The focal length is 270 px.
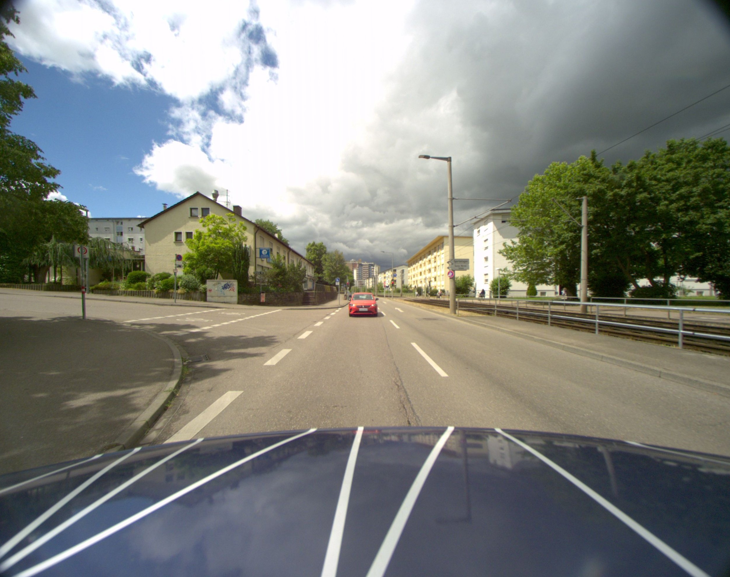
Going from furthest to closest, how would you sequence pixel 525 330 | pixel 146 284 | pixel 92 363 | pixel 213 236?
pixel 213 236 > pixel 146 284 > pixel 525 330 > pixel 92 363

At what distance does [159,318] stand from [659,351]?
57.1ft

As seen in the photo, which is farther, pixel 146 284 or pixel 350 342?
pixel 146 284

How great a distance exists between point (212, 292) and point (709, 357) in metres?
23.2

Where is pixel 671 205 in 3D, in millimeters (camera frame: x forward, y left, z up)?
(17208, -19317, 5224)

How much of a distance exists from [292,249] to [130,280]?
20.3 meters

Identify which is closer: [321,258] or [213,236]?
[213,236]

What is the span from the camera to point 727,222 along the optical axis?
15329 millimetres

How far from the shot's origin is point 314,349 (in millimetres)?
7587

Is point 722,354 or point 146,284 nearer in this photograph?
point 722,354

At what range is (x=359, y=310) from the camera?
15193 millimetres

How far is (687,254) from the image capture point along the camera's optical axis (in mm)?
16575

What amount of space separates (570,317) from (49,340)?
68.4 ft

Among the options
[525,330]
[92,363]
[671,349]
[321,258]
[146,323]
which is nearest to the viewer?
[92,363]

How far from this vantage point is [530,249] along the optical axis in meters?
22.9

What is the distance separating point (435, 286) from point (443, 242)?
13.2m

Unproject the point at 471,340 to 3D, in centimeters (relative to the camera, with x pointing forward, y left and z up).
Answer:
(851, -339, -167)

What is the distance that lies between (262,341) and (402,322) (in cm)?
738

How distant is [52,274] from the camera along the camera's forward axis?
24.2m

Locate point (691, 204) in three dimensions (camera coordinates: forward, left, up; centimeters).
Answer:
(1594, -1904, 488)

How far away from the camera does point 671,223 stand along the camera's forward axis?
16.7 meters

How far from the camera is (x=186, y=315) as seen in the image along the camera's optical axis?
13.7m

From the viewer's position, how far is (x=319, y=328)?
11501 mm
